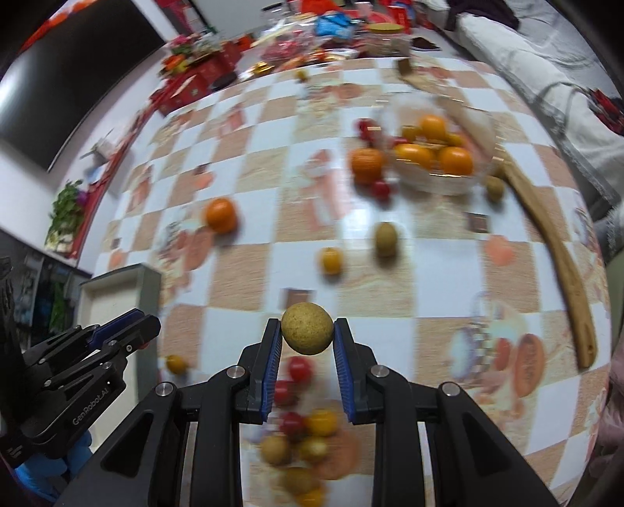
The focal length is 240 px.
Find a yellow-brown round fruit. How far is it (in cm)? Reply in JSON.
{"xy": [306, 324], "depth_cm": 11.1}
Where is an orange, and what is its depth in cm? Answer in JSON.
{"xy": [456, 161], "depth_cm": 16.5}
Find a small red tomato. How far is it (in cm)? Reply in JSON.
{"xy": [300, 367], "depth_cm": 16.4}
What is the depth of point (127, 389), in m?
0.214
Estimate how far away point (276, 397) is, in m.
0.158
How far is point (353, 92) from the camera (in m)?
0.277
